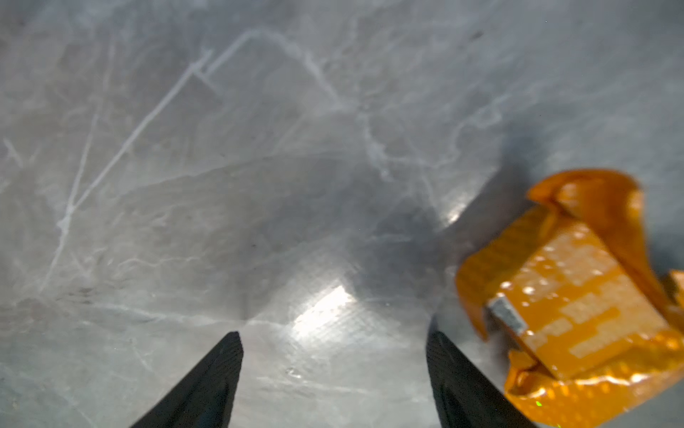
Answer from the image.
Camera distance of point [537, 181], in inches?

2.9 inches

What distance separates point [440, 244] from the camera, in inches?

3.3 inches

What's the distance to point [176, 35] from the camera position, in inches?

3.0 inches

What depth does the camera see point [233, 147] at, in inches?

3.3 inches

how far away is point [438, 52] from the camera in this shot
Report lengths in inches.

2.7 inches

